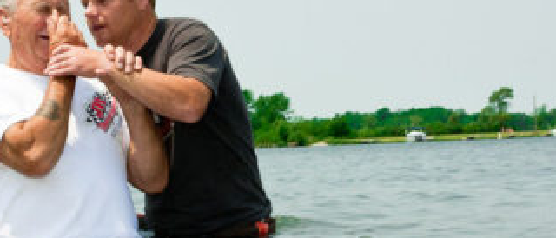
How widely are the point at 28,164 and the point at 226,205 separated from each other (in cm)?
189

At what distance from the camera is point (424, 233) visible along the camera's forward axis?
7.70 m

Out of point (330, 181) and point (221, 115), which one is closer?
point (221, 115)

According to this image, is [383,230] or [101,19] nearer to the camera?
[101,19]

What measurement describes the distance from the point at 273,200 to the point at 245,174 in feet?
28.9

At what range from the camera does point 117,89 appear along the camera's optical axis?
4712 mm

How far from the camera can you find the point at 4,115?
4.51 meters

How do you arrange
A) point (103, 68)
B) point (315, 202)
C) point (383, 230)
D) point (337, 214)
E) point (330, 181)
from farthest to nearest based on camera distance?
1. point (330, 181)
2. point (315, 202)
3. point (337, 214)
4. point (383, 230)
5. point (103, 68)

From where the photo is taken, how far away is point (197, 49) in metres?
5.31

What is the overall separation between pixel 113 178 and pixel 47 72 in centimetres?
80

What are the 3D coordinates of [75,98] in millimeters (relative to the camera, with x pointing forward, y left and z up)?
(4859, 1130, 121)

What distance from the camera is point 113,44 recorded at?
5626 mm

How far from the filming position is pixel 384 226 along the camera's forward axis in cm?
853

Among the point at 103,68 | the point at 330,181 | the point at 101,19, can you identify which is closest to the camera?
the point at 103,68

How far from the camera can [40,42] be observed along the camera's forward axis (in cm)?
476

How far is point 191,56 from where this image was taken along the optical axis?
526 cm

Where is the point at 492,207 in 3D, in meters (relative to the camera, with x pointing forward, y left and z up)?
(10.58, -2.45, -1.03)

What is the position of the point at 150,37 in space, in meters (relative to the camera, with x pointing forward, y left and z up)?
(5.64, 0.82, 0.52)

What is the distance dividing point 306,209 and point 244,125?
5.81 metres

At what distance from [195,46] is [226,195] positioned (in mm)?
1175

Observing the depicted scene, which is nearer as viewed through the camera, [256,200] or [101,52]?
[101,52]

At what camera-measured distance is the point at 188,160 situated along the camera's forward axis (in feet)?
18.6

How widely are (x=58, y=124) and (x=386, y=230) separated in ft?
14.4
